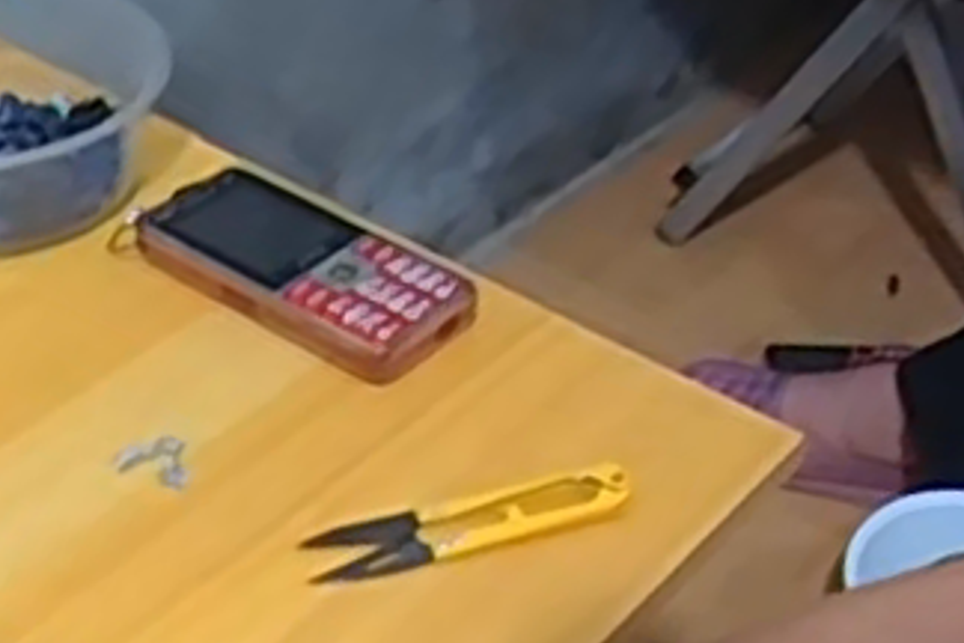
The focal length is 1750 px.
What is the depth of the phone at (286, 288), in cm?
65.6
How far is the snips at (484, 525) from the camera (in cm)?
56.1
